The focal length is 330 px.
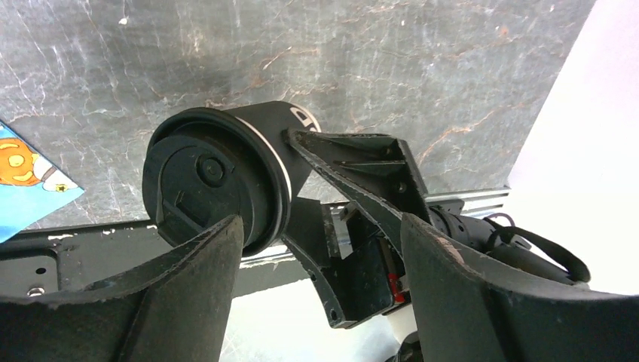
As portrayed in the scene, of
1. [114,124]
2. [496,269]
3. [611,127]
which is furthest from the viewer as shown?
[611,127]

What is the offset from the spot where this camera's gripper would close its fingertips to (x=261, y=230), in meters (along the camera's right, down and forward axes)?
(-0.032, 0.008, 0.027)

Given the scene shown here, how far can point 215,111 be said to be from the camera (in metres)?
0.17

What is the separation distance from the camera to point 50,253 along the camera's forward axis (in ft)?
0.84

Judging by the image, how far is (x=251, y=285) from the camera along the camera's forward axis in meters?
0.40

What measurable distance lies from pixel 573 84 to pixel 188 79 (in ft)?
2.38

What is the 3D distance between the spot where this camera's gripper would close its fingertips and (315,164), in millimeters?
55

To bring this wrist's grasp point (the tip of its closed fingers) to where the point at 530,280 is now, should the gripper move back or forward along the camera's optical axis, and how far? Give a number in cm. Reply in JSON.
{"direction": "back", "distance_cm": 7.1}

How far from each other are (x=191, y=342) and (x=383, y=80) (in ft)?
1.14

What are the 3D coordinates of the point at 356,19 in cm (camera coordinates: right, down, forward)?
(3.2, -16.1, 32.2)

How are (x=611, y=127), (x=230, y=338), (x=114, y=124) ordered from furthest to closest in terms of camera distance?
1. (x=611, y=127)
2. (x=230, y=338)
3. (x=114, y=124)

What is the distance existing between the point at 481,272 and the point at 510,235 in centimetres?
21.8

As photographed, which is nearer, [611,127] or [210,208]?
[210,208]

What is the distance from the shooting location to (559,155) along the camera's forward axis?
26.45 inches

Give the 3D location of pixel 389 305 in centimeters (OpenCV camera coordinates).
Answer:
(4.3, 8.1, 21.4)

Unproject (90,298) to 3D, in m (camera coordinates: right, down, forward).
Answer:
(-0.045, 0.022, 0.062)

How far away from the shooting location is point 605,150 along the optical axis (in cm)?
61.3

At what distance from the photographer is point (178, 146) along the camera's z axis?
0.17 metres

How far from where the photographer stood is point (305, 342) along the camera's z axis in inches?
21.03

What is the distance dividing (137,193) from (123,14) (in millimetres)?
138

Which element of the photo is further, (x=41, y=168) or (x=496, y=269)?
(x=41, y=168)

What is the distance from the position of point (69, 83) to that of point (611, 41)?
2.696 feet

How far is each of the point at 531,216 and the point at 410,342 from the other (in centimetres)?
64.9

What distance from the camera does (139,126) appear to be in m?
0.26

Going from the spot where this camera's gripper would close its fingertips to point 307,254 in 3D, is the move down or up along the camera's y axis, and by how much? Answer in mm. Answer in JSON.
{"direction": "down", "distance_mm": 35}

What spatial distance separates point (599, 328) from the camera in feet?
0.15
